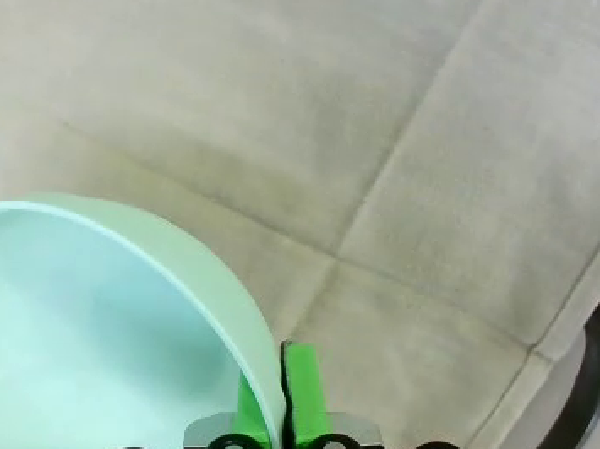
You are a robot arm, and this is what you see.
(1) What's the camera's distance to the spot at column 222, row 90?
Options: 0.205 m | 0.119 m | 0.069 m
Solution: 0.205 m
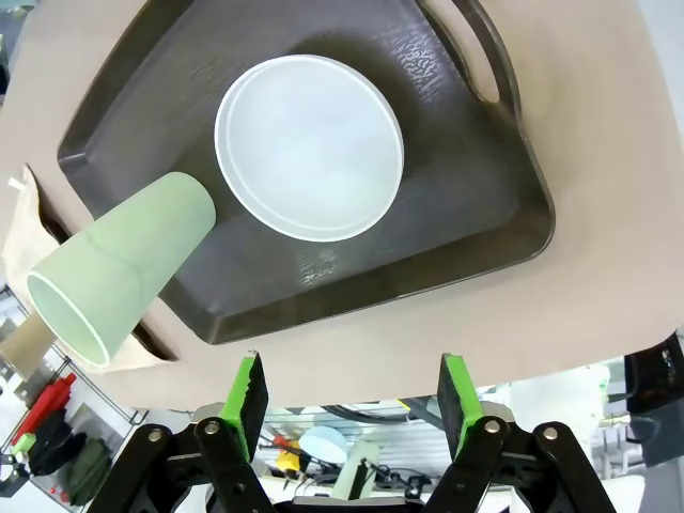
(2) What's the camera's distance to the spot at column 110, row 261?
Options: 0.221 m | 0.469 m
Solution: 0.221 m
